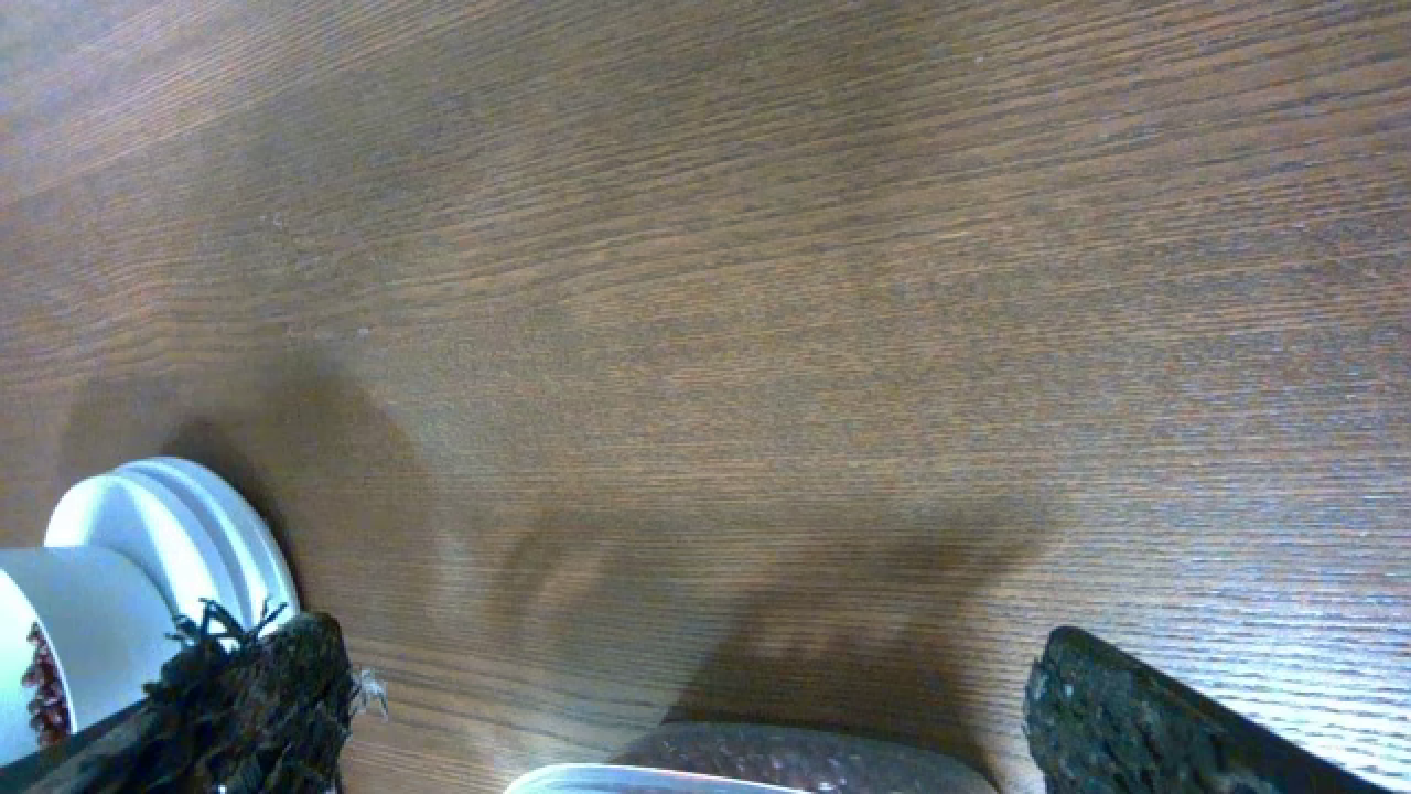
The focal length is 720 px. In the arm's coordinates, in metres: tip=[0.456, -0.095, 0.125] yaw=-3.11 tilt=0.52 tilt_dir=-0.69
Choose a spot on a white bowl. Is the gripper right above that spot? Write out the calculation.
White bowl: at (71, 587)
Where the gripper would land: (875, 473)
Offset right in the image ≈ -0.291 m
Offset up in the image ≈ -0.057 m
Image right, in the arm's axes = (cos(yaw), sin(yaw)) = (cos(-3.11), sin(-3.11)) = (-1.000, -0.032)
Image up, in the arm's axes = (-sin(yaw), cos(yaw)) = (0.032, -1.000)
Move = offset right × image right + offset up × image up = -0.291 × (-1.000, -0.032) + (-0.057) × (0.032, -1.000) = (0.289, 0.066) m
New position = tip + move = (0.456, -0.095) + (0.289, 0.066) = (0.745, -0.029) m
Distance to move = √(0.289² + 0.066²) = 0.296 m
Lined up (within 0.02 m)? 0.296 ≥ 0.02, so no
